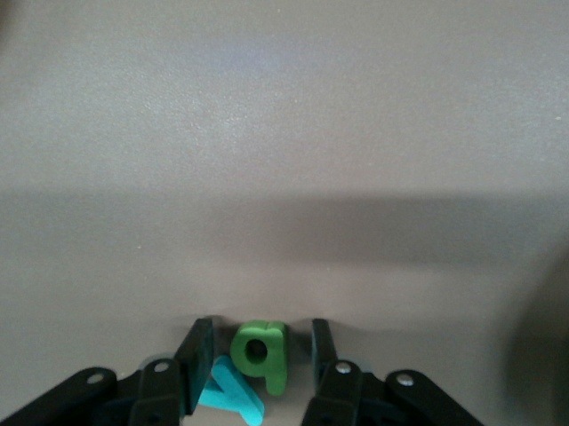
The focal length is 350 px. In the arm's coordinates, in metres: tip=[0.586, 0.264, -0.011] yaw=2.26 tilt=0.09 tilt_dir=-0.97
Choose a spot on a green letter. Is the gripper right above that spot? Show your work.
Green letter: pixel (261, 353)
Where the gripper would land: (264, 339)
Error right in the picture ≈ 0.000 m
Error up in the picture ≈ -0.004 m
Picture right, in the arm's axes = (cos(yaw), sin(yaw)) = (cos(2.26), sin(2.26)) = (-0.636, 0.772)
Picture up, in the arm's axes = (-sin(yaw), cos(yaw)) = (-0.772, -0.636)
Move = error right * picture right + error up * picture up = 0.000 * (-0.636, 0.772) + (-0.004) * (-0.772, -0.636) = (0.003, 0.003) m
New position = tip + move = (0.586, 0.264) + (0.003, 0.003) = (0.589, 0.267) m
Length of the move = sqrt(0.003^2 + 0.003^2) = 0.004 m
Lined up (within 0.02 m)? 0.004 < 0.02, so yes
